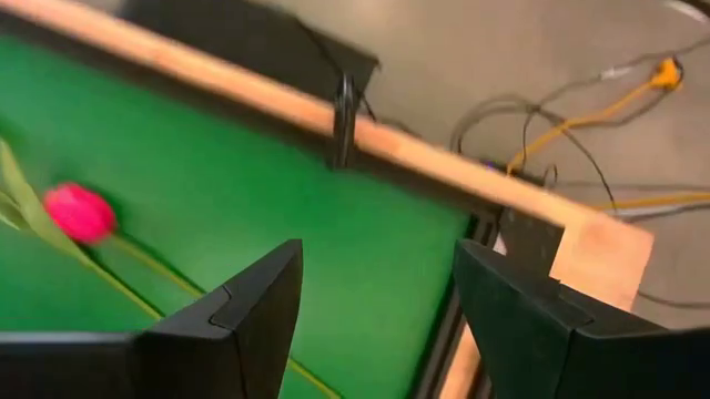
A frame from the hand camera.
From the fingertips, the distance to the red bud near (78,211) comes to 11 inches.
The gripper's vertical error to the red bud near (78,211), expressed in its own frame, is 2 inches down.
